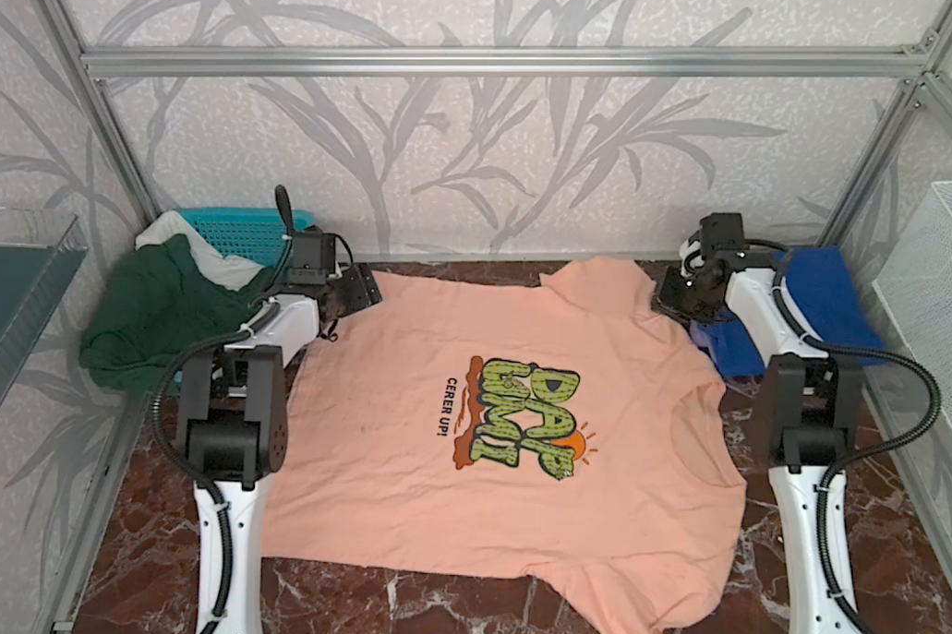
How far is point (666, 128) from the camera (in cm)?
108.6
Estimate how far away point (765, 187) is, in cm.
118.0
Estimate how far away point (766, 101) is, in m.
1.058
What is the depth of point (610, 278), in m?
1.223
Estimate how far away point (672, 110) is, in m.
1.063
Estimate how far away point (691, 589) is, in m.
0.860
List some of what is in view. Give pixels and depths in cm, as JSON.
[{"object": "white t-shirt", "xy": [233, 272], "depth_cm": 121.0}]
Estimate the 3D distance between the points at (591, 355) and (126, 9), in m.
0.842
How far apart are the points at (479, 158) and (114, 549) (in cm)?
78.6
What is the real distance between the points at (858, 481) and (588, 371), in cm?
40.9
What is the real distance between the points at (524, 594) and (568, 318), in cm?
46.6
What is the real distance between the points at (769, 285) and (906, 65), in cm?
42.1
